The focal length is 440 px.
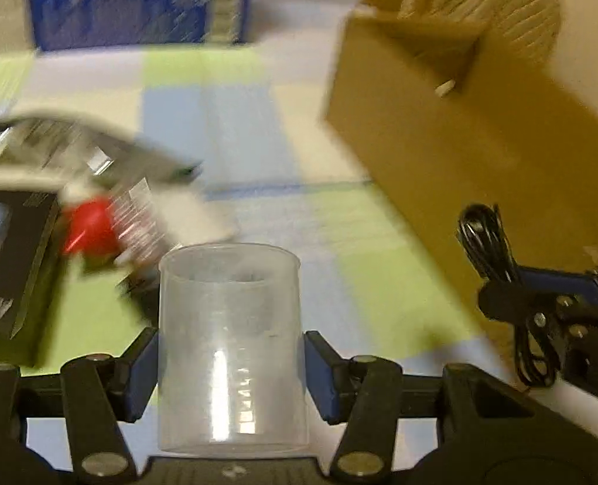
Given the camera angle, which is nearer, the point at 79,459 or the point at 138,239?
the point at 79,459

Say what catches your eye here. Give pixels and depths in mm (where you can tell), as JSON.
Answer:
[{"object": "silver foil pouch", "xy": [81, 144], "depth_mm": 302}, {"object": "red toy", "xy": [89, 227], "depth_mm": 267}, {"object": "table", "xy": [363, 273], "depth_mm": 342}, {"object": "crinkled clear bag", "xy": [153, 219]}, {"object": "clear plastic cup", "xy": [228, 348]}]

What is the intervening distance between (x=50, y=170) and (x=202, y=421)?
0.31m

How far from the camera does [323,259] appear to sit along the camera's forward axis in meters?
0.34

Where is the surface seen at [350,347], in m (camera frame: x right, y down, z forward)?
(0.037, 0.072, 0.296)

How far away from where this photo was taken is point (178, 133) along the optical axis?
1.319 feet

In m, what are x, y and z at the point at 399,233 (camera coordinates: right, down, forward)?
(0.089, -0.007, 0.379)

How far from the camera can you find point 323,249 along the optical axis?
34.8cm

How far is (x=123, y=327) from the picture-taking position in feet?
0.88

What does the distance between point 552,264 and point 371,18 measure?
270 mm

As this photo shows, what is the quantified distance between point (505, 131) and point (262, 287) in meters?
0.46

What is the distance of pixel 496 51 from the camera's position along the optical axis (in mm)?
448

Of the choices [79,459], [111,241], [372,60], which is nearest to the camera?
[79,459]

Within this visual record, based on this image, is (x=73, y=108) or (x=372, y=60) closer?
(x=372, y=60)

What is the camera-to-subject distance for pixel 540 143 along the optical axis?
0.44 metres

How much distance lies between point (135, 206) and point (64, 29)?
0.34 meters

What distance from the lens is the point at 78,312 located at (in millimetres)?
266

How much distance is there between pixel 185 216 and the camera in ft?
0.94
